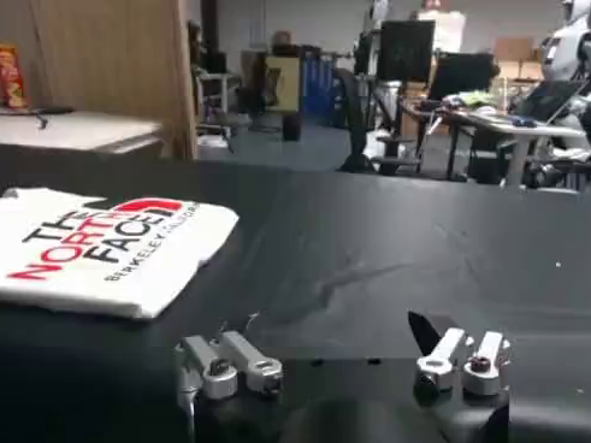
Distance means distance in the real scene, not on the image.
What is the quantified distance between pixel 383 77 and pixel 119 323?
2341mm

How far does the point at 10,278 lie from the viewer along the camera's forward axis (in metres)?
0.343

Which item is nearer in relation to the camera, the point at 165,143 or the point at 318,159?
the point at 165,143

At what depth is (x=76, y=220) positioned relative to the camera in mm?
450

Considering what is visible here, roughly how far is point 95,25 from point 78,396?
164.5cm

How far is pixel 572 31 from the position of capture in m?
2.455

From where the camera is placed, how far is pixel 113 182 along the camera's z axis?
0.684 metres

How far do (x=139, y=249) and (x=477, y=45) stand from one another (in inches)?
294.49

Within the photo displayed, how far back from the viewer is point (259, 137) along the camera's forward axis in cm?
562.7

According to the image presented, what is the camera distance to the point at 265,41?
23.503 ft

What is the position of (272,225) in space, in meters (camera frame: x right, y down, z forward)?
(-0.029, 0.006, 0.524)

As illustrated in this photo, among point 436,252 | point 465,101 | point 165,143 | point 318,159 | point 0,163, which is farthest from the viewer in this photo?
point 318,159

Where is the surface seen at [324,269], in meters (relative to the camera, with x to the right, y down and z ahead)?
(0.031, 0.050, 0.414)

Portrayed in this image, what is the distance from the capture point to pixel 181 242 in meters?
0.423

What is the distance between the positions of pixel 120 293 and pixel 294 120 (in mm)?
5405

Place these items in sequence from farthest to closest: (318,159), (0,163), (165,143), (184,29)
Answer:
(318,159) > (165,143) > (184,29) > (0,163)

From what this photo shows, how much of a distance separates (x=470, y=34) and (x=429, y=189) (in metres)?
7.058

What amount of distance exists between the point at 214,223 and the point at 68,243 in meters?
0.155

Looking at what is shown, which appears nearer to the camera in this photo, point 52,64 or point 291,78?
point 52,64

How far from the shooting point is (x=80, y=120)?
4.284 ft

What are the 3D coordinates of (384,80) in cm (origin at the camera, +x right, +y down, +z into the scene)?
(54.2, -85.6, 235.4)

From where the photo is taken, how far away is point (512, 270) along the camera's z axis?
0.421 meters

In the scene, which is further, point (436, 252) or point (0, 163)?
point (0, 163)
